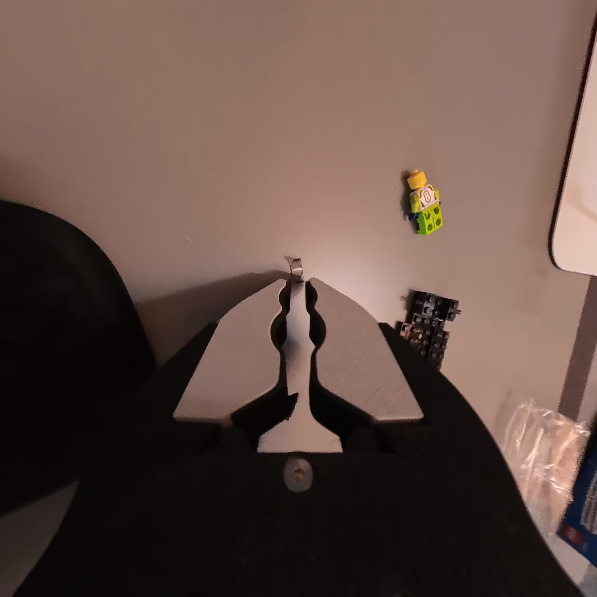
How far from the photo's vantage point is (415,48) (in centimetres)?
15.4

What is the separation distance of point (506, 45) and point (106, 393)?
0.327 metres

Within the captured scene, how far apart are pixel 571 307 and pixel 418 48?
0.919 ft

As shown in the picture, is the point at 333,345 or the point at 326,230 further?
the point at 326,230

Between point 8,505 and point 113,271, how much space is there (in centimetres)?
10.0

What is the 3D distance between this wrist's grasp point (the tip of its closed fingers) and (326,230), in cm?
3.8

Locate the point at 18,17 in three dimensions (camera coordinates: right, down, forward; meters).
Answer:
(-0.107, -0.107, 0.096)

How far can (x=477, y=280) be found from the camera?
20.3 cm

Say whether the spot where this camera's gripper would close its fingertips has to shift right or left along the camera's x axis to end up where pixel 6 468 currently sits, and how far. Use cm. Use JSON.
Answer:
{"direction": "left", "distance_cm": 11.4}

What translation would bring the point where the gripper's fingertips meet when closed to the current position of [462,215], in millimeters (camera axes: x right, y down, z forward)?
(122, -54, 43)

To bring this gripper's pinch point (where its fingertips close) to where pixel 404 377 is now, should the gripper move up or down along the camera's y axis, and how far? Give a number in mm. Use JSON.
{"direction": "down", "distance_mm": 32}

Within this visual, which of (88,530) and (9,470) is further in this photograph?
(9,470)

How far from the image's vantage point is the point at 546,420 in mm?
245

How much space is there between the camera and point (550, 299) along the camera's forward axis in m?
0.241

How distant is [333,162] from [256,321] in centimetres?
10.8

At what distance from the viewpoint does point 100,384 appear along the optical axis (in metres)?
0.106

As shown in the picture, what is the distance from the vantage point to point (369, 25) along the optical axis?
14.2 centimetres

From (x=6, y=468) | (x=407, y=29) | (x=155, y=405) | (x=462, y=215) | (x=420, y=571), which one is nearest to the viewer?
(x=420, y=571)

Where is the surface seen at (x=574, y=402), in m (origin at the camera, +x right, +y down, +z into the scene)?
(0.315, 0.118, 0.286)

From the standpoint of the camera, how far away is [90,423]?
0.106 meters

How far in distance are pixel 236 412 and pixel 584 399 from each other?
42.6 cm

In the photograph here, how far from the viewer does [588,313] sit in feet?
0.877

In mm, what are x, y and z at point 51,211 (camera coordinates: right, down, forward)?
(-105, -37, 107)

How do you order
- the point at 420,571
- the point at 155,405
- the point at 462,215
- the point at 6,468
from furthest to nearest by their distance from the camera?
1. the point at 462,215
2. the point at 6,468
3. the point at 155,405
4. the point at 420,571

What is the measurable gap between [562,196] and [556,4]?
0.141 meters

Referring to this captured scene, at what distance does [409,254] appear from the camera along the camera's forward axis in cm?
17.6
